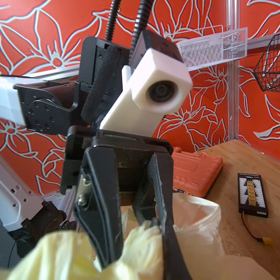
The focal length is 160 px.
Taking 33 centimeters as the threshold, is the orange case @ (x=194, y=169) beyond it from the camera? Yes or no? -> yes
What's the z-distance of the small black board @ (x=253, y=194) from the camera? -> The distance from the camera to the small black board @ (x=253, y=194) is 40.4 centimeters.
Is the surface at (x=64, y=22) at a shallower depth than the surface at (x=98, y=157)? Yes or no? -> no
Depth estimate for the surface at (x=102, y=237), please. -> The z-distance from the camera to the surface at (x=102, y=237) is 10.1 centimeters.
please estimate depth for the surface at (x=216, y=195) -> Relative to the camera, the surface at (x=216, y=195) sits at a depth of 47.0 centimeters.
Give me the range from the camera to the surface at (x=139, y=103). -> From where the picture was taken, the surface at (x=139, y=103) is about 12.0 centimeters away.
